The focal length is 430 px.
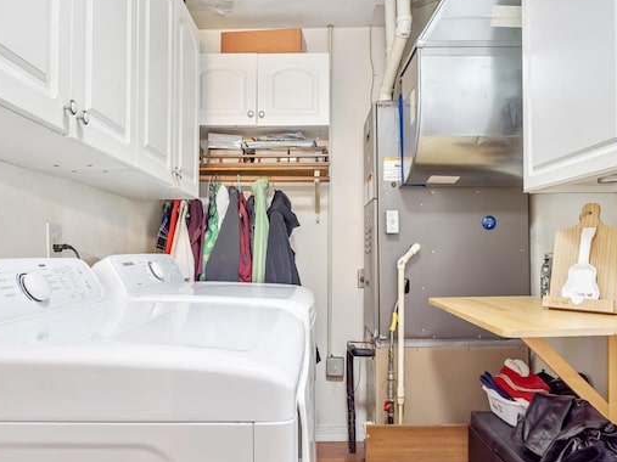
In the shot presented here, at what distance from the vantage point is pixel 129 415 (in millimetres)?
522

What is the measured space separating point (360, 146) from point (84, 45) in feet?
5.91

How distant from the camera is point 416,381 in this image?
2.04 m

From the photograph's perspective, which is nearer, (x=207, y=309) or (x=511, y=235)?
(x=207, y=309)

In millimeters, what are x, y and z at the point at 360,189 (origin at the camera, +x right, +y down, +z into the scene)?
(319, -252, 2632)

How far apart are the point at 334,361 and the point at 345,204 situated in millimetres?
946

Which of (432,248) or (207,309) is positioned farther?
(432,248)

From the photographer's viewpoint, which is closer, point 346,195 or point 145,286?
point 145,286

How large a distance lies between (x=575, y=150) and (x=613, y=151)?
162 mm

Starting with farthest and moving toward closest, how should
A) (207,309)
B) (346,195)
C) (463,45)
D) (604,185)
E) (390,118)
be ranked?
(346,195) > (390,118) > (463,45) > (604,185) > (207,309)

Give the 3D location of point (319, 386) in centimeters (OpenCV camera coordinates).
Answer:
(7, 93, 253)

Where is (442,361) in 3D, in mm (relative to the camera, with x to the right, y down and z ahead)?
(647, 634, 2040)

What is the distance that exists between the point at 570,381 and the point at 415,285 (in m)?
0.86

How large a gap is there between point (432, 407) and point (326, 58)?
190cm

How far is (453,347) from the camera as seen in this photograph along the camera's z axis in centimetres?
205

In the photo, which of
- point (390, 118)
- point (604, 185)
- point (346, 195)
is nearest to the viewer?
point (604, 185)

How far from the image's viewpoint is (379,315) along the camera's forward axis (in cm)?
212

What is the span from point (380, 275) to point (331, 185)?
29.4 inches

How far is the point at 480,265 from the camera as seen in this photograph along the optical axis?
210 cm

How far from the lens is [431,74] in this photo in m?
1.83

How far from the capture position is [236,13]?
8.24ft

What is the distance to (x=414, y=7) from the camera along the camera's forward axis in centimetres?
217

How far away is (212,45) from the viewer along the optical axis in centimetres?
270
